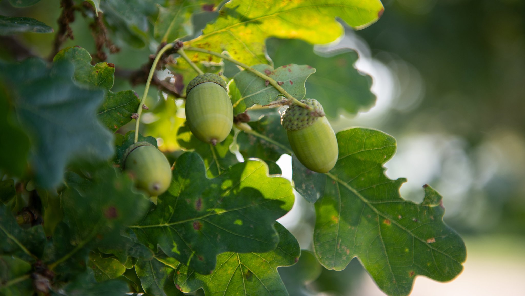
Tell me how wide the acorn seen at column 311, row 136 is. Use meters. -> Best guess: 0.017 m.
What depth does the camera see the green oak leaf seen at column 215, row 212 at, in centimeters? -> 17.1 cm from the camera.
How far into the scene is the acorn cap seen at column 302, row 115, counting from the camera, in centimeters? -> Depth: 18.3 cm.
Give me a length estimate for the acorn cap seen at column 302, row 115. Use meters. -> 0.017 m.
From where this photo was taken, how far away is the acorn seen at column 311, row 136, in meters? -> Looks like 0.180 m.
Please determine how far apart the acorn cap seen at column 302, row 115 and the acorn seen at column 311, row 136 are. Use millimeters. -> It comes to 9 mm.
